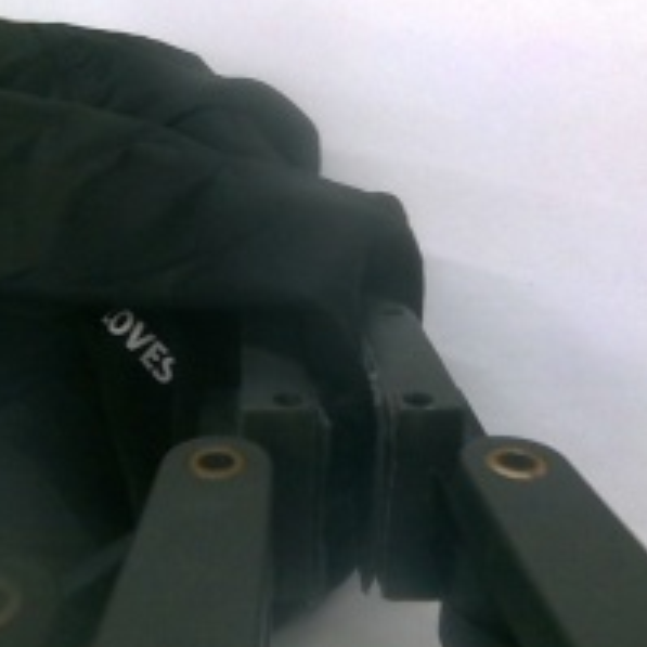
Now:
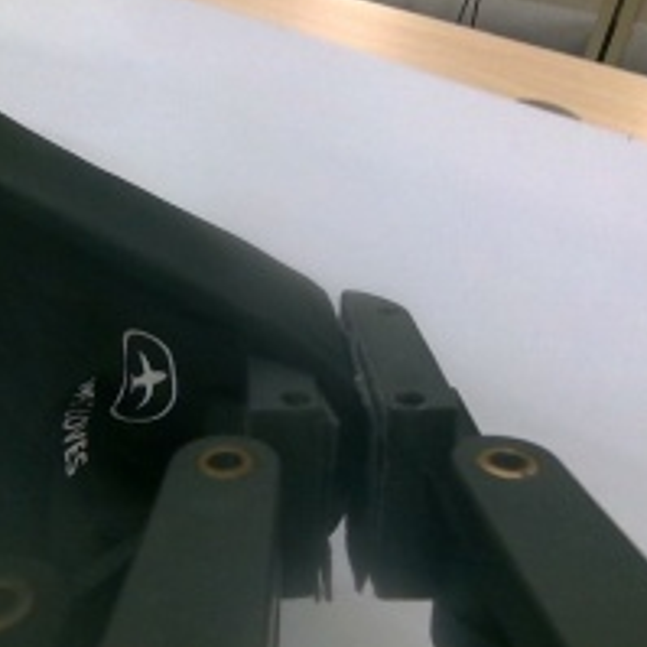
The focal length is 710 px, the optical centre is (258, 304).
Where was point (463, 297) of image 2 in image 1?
[590, 86]
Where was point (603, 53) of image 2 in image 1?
out of view
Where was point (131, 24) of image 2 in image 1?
out of view
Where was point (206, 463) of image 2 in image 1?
on the gripper
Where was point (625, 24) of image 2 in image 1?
out of view
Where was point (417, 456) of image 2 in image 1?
on the gripper
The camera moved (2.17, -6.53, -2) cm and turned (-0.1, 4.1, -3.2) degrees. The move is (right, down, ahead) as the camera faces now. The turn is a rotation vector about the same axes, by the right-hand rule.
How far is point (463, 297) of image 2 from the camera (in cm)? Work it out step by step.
Match in image 1: (590, 86)
Lens distortion: small
Corrected for the turn = (590, 86) rotated by (0.1, -4.1, 3.2) degrees = (541, 108)
Disparity in y = 108 - 297 = -189 px
Pixels from centre = 108 - 304 = -196 px
Depth = (focal length × move down - pixels from centre × move ahead) / disparity = (710 × (-6.53) - (-196) × (-2)) / (-189) = (-4636.3 - 392) / (-189) = -5028.3 / (-189) = 26.6 cm
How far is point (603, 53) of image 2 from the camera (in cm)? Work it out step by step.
Match in image 1: out of view, so can't triangulate
Depth ≈ 136.0 cm
